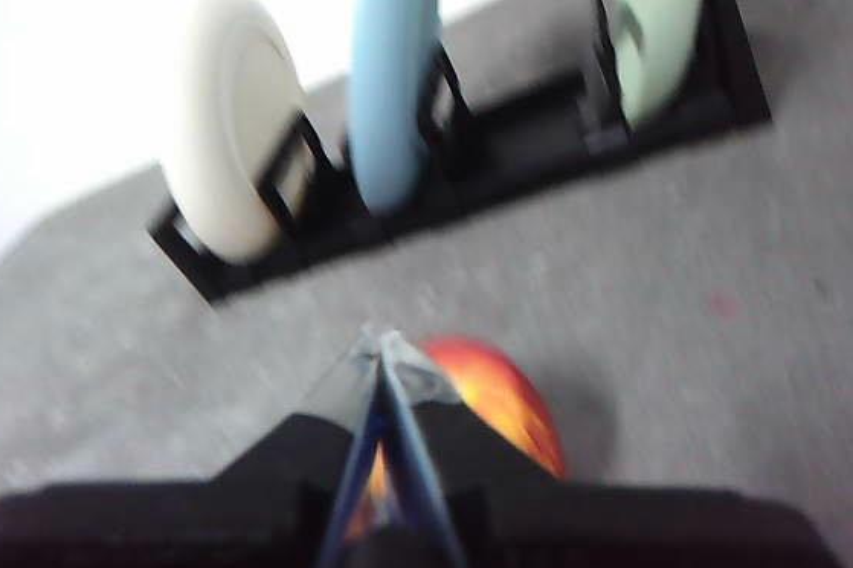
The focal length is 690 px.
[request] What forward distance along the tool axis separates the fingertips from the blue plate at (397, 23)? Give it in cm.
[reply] 25.6cm.
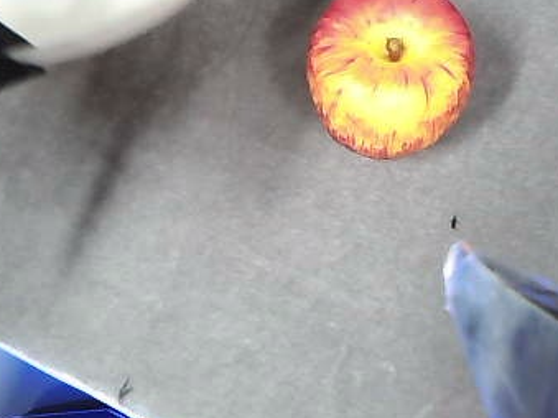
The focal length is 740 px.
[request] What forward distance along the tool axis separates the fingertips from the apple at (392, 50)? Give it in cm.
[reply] 17.3cm.
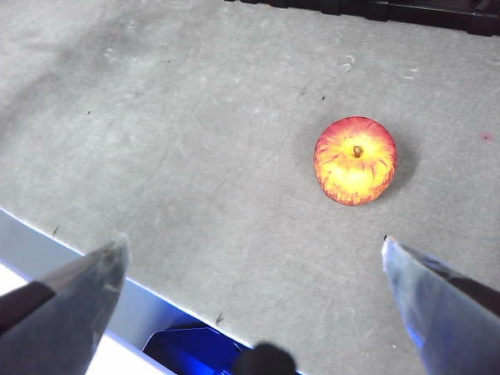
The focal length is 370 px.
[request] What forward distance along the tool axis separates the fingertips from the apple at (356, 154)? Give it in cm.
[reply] 17.3cm.
